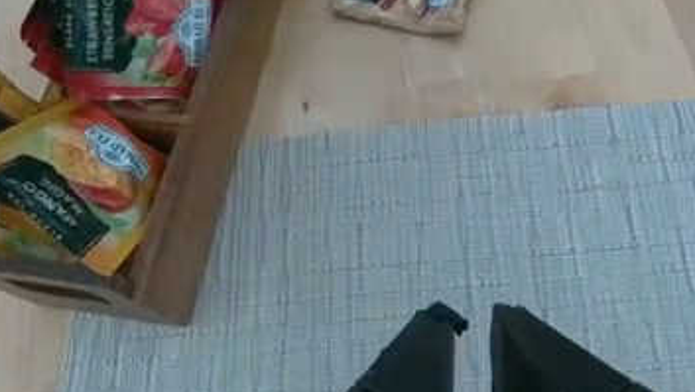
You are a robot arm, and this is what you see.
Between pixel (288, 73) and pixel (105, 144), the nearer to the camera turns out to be pixel (105, 144).
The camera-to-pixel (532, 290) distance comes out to 0.276 m.
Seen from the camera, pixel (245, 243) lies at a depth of 0.309 m.
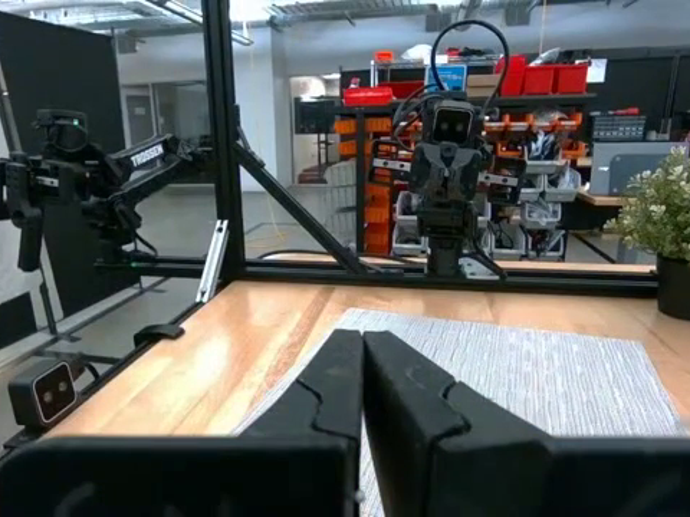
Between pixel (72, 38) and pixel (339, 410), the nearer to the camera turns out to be pixel (339, 410).
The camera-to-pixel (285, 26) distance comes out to 4.671 m.
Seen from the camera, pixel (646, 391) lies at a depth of 0.462 m.
